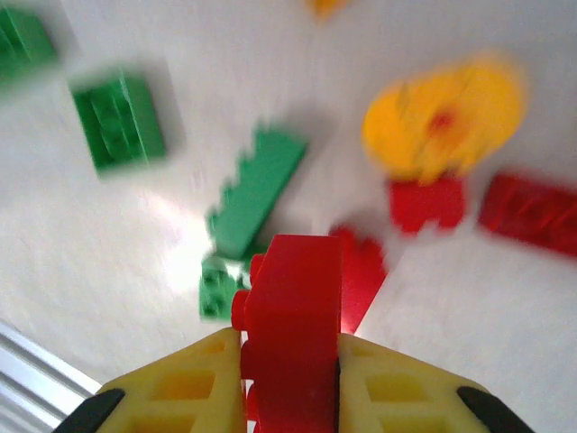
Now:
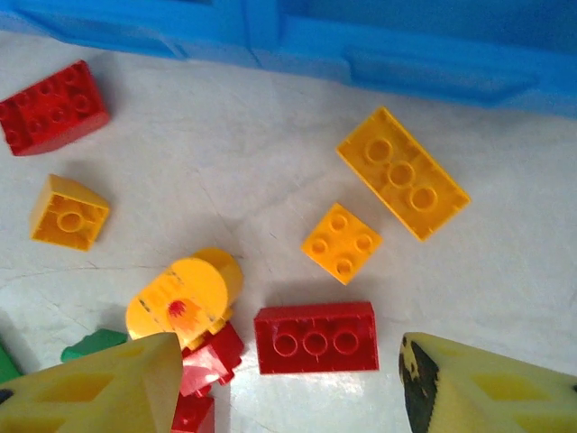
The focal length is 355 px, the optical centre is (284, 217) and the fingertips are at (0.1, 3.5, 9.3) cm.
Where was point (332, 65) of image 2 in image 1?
out of view
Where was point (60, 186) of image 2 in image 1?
out of view
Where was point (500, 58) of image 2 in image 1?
out of view
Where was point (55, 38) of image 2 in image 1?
out of view
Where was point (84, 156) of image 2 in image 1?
out of view
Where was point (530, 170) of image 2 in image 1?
out of view
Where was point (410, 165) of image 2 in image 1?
out of view
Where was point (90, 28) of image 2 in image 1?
out of view
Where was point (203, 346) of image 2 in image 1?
[437, 184]
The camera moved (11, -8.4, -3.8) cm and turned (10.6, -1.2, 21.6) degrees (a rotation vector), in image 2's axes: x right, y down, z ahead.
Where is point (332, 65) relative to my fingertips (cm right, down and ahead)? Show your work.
Match in image 1: out of view, so can't triangulate
Depth by eye ≈ 15.0 cm
Right of the camera = (x − centre x) × depth / focal length = (332 − 284) × 15.0 / 355 = 2.0 cm
Down from the camera = (y − centre y) × depth / focal length = (65 − 217) × 15.0 / 355 = -6.4 cm
From the fingertips = (right, down, depth) − fingertips = (2.0, -6.4, 15.0) − (0.1, 3.5, 9.3) = (1.9, -9.9, 5.7) cm
Would the fingertips close on that exact spot? no
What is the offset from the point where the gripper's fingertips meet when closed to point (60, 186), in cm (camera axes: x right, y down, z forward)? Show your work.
Match in image 1: out of view, so can't triangulate
Depth by eye ≈ 20.3 cm
Right of the camera = (x − centre x) × depth / focal length = (60 − 284) × 20.3 / 355 = -12.8 cm
Down from the camera = (y − centre y) × depth / focal length = (186 − 217) × 20.3 / 355 = -1.8 cm
From the fingertips = (right, down, depth) − fingertips = (-12.8, -1.8, 20.3) − (0.1, 3.5, 9.3) = (-12.9, -5.3, 11.0) cm
Would the fingertips close on that exact spot? no
